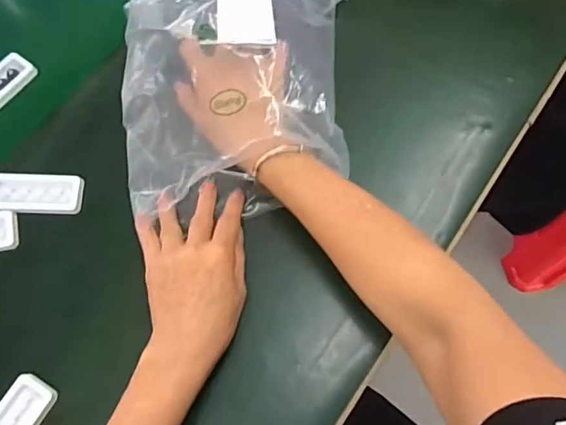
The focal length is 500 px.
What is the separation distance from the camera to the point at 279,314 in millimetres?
428

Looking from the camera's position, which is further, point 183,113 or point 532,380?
point 183,113

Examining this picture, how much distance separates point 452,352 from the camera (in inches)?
12.53

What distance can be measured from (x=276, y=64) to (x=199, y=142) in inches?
4.28

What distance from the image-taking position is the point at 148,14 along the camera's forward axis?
49.3 cm

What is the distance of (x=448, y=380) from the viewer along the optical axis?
0.311 meters

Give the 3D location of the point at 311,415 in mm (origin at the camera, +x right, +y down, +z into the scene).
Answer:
(23, 164, 399)

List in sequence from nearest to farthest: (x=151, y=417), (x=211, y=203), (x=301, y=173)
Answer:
(x=151, y=417), (x=301, y=173), (x=211, y=203)

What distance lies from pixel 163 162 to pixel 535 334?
3.684 feet

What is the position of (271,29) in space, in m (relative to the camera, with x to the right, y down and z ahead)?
(-0.010, -0.158, 0.444)

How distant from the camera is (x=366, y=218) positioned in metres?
0.389

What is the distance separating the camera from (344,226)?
394 mm

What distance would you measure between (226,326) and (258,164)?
5.40 inches

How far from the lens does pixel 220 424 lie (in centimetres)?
40.4

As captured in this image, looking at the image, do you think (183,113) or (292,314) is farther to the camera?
(183,113)

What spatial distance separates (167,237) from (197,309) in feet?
0.291

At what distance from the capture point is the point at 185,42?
46.8 centimetres

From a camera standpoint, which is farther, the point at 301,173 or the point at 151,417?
the point at 301,173

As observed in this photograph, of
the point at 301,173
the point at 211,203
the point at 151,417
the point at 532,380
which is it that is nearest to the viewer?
the point at 532,380

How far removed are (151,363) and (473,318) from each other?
0.757 ft

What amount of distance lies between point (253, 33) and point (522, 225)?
2.582 feet

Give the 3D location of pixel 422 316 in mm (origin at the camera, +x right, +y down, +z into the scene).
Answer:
(97, 73, 348)

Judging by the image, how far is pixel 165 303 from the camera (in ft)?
1.273
